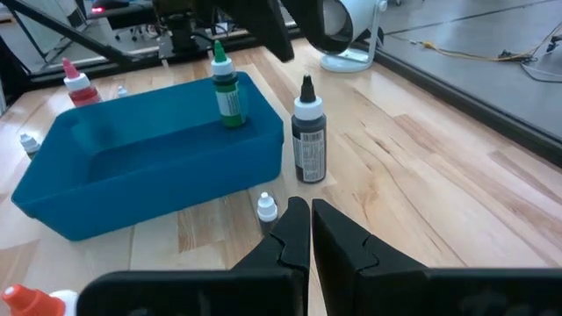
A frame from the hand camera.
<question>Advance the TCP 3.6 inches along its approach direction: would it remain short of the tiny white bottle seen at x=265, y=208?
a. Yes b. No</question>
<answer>a</answer>
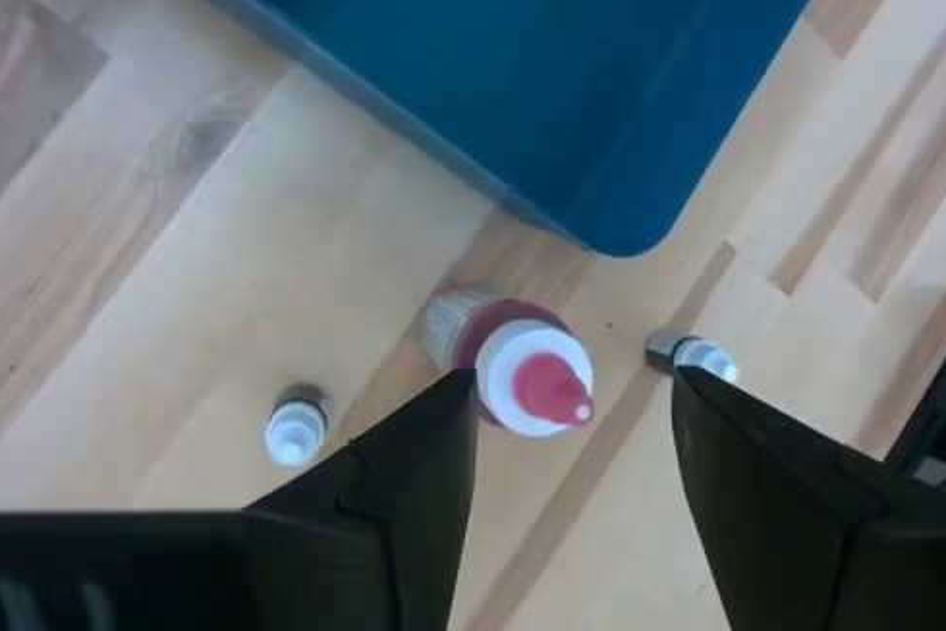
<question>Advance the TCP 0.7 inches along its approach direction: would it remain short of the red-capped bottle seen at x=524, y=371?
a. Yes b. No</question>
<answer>a</answer>
